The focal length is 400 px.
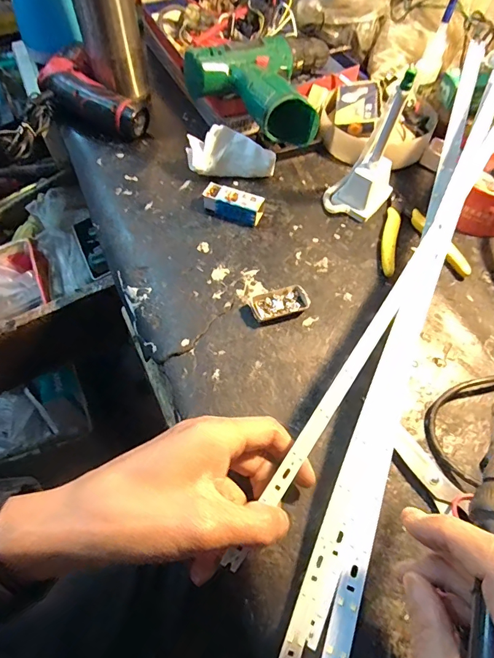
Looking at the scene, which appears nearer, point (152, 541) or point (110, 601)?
point (152, 541)

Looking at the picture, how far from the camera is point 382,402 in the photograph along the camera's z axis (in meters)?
0.293

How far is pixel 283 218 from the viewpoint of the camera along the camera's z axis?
0.424m

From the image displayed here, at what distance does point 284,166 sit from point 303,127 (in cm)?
7.8

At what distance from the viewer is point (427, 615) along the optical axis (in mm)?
194

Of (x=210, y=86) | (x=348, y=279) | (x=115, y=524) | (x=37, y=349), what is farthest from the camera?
(x=37, y=349)

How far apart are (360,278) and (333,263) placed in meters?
0.030

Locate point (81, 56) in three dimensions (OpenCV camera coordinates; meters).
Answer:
(-0.206, -0.340, 0.504)

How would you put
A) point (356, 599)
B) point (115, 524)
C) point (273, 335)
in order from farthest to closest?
point (273, 335), point (356, 599), point (115, 524)

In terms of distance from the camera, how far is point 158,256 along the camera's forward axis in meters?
0.391

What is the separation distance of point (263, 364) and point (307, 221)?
0.175 metres

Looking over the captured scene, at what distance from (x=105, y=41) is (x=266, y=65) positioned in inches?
7.70

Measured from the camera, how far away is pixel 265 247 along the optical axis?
402mm

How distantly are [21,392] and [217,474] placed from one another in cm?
77.7

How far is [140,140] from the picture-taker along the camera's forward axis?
1.605ft

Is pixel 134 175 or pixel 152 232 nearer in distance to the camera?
pixel 152 232

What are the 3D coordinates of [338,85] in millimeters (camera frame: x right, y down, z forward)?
(112, -301, 498)

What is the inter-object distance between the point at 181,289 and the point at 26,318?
20.7cm

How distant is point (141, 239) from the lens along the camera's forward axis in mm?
403

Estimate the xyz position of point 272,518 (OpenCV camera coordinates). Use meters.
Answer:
(0.014, 0.106, 0.226)

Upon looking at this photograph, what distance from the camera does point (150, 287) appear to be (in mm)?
374

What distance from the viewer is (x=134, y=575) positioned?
0.405 metres
